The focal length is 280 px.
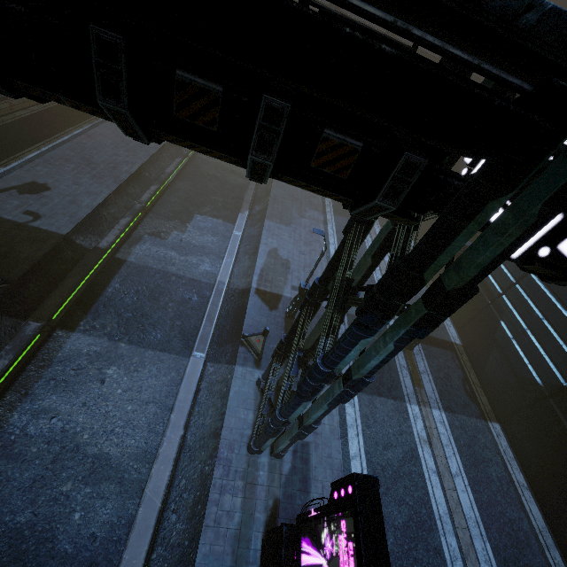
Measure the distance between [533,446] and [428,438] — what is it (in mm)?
5264

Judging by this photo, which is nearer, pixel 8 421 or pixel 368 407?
pixel 8 421

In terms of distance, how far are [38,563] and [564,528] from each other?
757 inches

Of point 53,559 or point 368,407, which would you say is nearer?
point 53,559

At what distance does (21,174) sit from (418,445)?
85.3ft

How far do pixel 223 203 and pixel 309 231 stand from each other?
7.54 meters

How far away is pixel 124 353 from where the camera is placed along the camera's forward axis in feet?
41.5

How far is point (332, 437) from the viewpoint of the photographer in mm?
12000

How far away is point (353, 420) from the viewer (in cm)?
1283

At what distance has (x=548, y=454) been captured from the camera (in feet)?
42.9

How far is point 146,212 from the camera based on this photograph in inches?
773

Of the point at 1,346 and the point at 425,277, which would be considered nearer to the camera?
the point at 425,277

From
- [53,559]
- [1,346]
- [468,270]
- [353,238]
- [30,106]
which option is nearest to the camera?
[468,270]

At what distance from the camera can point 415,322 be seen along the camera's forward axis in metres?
4.89

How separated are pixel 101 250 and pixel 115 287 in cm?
228

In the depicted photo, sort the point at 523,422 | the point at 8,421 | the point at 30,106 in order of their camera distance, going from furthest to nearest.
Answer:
the point at 30,106 → the point at 523,422 → the point at 8,421

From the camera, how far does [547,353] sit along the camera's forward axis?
1424 cm

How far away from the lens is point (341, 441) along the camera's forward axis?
11992mm

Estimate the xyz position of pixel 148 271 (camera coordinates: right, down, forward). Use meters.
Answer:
(-7.73, -0.68, 16.22)

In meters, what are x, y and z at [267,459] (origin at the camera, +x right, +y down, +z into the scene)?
(-0.61, 6.60, 10.63)

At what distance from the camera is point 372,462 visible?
11828mm

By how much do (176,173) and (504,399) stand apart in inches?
1091

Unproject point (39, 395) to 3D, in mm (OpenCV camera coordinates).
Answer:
(-9147, 4200, 10625)
